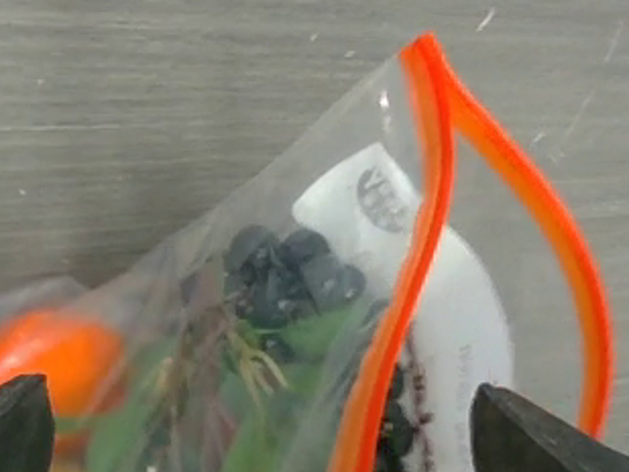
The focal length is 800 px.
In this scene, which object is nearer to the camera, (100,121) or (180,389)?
(180,389)

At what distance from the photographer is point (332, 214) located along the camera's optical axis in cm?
28.4

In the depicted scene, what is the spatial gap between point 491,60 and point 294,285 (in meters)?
0.238

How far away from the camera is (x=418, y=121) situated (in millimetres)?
237

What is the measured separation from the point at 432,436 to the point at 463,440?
0.011 metres

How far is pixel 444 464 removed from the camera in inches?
10.79

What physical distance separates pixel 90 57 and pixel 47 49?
0.019 metres

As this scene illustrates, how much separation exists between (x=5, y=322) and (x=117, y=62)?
0.423ft

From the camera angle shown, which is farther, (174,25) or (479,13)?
(479,13)

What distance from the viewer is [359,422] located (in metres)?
0.171

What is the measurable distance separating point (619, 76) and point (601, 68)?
0.015 metres

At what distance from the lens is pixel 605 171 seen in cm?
49.3

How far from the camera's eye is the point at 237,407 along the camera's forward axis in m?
0.254

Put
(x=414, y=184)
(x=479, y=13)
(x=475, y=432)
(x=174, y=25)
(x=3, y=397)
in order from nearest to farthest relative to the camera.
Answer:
(x=3, y=397) → (x=475, y=432) → (x=414, y=184) → (x=174, y=25) → (x=479, y=13)

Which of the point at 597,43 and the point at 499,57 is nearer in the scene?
the point at 499,57

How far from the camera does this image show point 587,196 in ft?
1.596

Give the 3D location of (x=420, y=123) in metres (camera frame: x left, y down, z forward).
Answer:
(-0.030, -0.032, 0.235)

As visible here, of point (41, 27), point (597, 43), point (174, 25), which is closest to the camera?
point (41, 27)

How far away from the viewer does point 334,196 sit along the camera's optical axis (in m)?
0.283

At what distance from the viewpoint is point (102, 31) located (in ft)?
1.205

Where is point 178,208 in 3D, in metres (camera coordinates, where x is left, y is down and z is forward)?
(0.065, -0.013, 0.380)

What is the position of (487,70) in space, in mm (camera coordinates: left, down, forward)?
(-95, -91, 457)

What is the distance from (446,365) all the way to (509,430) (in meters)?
0.156
